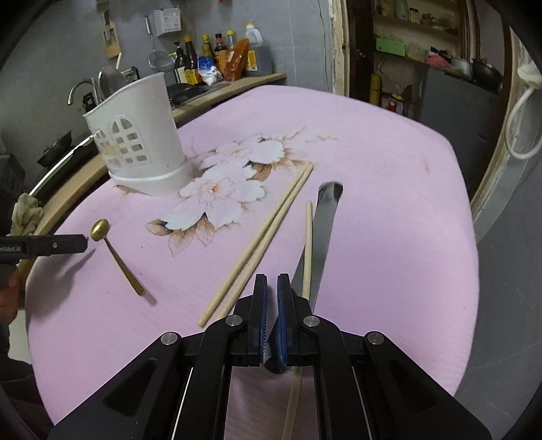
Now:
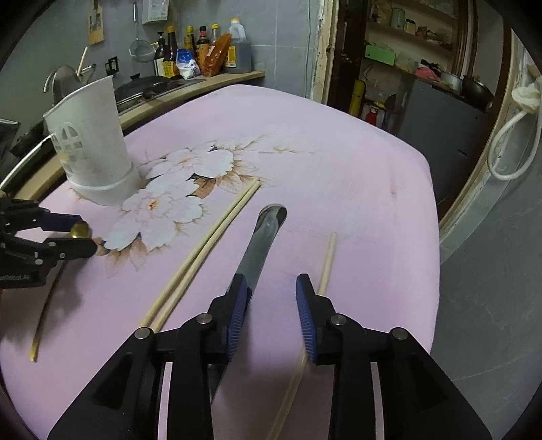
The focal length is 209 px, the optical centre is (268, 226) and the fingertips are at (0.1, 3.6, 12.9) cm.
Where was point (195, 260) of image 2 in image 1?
[267, 233]
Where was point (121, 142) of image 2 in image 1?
[175, 134]
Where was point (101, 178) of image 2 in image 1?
[155, 169]
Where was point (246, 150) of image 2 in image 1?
[293, 140]
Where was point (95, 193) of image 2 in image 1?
[148, 184]
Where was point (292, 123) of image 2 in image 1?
[327, 116]
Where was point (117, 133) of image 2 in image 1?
[171, 125]
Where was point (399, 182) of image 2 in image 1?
[430, 161]
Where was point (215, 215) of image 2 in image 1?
[278, 194]
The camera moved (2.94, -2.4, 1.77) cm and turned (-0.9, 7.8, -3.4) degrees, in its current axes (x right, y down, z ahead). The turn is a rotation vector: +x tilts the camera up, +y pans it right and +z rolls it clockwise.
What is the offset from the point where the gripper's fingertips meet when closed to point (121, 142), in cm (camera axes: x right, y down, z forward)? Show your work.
Match in image 1: (175, 134)
Lens distortion: too large to triangulate
Estimated depth ≈ 16.2 cm
Right of the camera ≈ -15.1 cm
Down from the camera ≈ -8.6 cm
From the fingertips = (right, down, depth) - fingertips = (-15.1, -8.6, 16.2) - (0.1, 3.6, 12.9) = (-15.2, -12.2, 3.3) cm
Between the fingers? no
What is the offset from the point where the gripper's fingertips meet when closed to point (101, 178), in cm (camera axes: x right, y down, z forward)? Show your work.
Match in image 1: (155, 169)
Lens distortion: too large to triangulate
Estimated depth ≈ 16.1 cm
Right of the camera ≈ -17.3 cm
Down from the camera ≈ -4.9 cm
From the fingertips = (right, down, depth) - fingertips = (-17.3, -4.9, 16.1) - (0.1, 3.6, 12.9) = (-17.4, -8.5, 3.2) cm
Between the fingers? no
